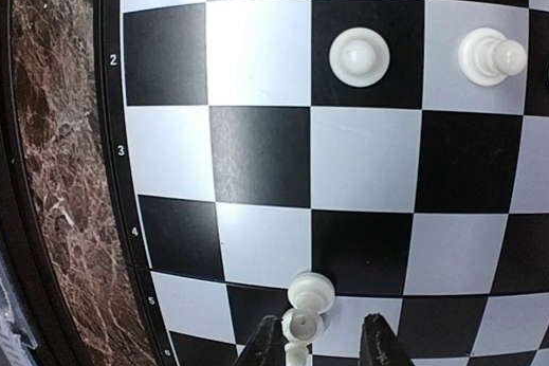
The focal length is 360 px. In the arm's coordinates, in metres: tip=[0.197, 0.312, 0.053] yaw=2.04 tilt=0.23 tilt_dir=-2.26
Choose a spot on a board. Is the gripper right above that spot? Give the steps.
Board: at (363, 147)
Where the gripper would land: (327, 298)
Offset right in the image ≈ 0.010 m
Offset up in the image ≈ 0.048 m
Image right, in the arm's axes = (cos(yaw), sin(yaw)) = (cos(2.04), sin(2.04)) = (-0.452, 0.892)
Image up, in the arm's axes = (-sin(yaw), cos(yaw)) = (-0.892, -0.452)
Move = offset right · image right + offset up · image up = 0.010 · (-0.452, 0.892) + 0.048 · (-0.892, -0.452) = (-0.047, -0.013) m
New position = tip + move = (0.197, 0.312) + (-0.047, -0.013) = (0.150, 0.299) m
Distance to move = √((-0.047)² + (-0.013)²) = 0.049 m
Lined up (within 0.02 m)? 0.049 ≥ 0.02, so no
